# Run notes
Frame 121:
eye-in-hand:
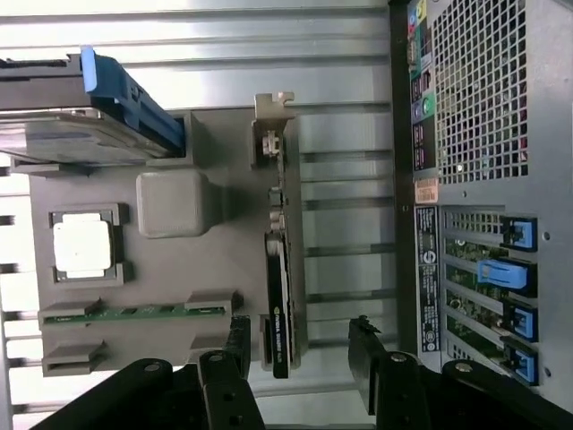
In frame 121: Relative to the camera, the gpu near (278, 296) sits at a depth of 8.5 inches.
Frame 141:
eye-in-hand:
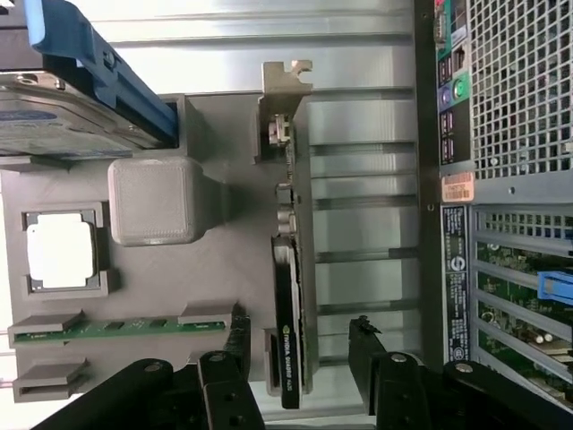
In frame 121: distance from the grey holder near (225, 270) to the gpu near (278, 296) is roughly 3.5 inches
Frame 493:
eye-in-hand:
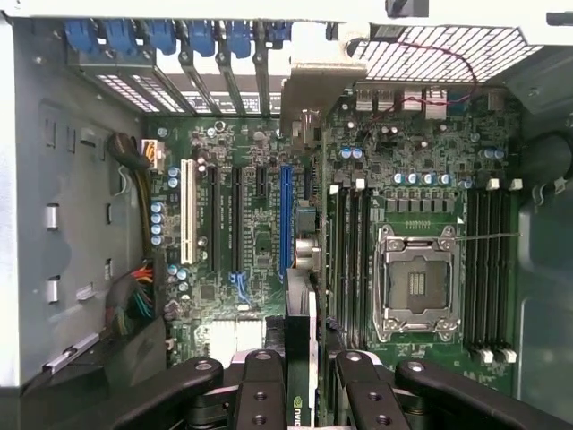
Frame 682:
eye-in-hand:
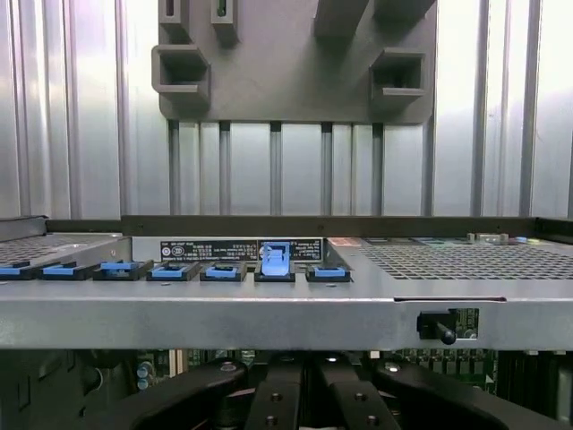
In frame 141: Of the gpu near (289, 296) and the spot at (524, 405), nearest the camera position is the spot at (524, 405).
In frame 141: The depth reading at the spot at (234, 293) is 10.1 inches.
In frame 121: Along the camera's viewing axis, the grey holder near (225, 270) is 11.5 inches out.
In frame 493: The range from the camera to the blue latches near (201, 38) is 7.0 inches.
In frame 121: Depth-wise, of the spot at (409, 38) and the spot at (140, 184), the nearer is the spot at (140, 184).
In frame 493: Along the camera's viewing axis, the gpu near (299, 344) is 4.8 inches out.
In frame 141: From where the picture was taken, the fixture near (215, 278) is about 10.0 inches away.
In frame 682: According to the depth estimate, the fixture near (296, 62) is 10.5 inches from the camera.
